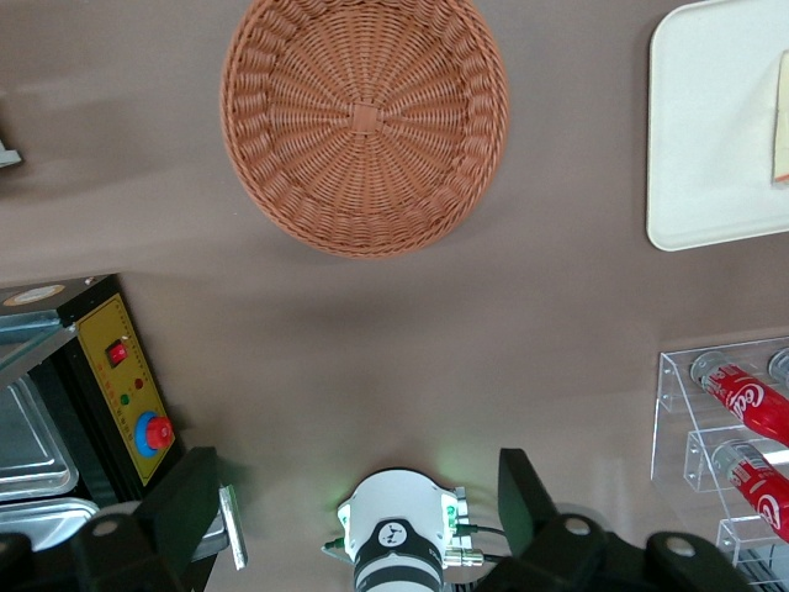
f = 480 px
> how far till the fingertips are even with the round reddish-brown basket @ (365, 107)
39.0 centimeters
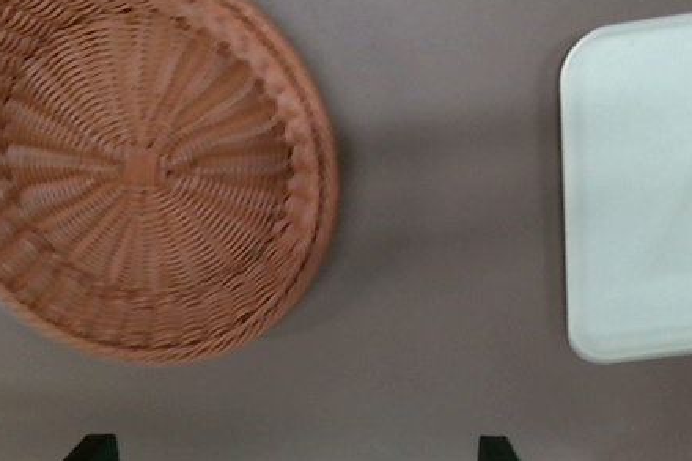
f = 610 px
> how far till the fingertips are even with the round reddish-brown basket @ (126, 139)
30.4 centimeters
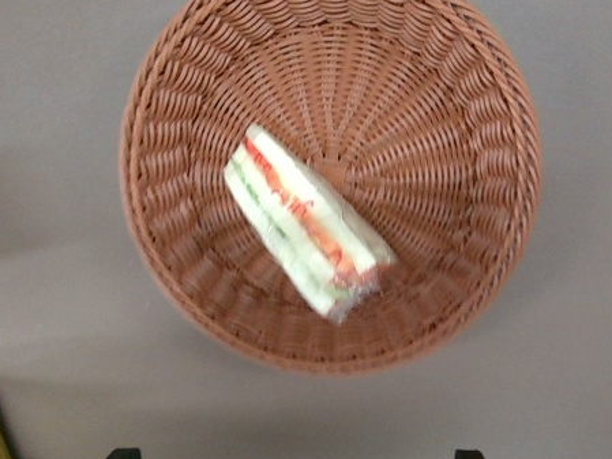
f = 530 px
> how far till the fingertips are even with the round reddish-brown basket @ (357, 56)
24.6 centimeters
